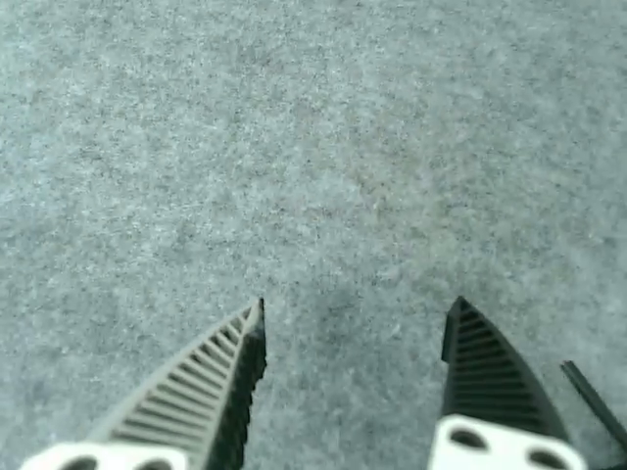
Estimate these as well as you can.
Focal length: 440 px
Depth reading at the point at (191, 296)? 17.7 centimeters.
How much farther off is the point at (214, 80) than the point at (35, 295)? 2.8 centimeters.
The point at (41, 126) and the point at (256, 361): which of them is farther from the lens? The point at (41, 126).
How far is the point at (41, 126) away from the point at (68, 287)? 7.4 centimeters.
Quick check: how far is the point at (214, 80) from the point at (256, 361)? 14.2 centimeters.
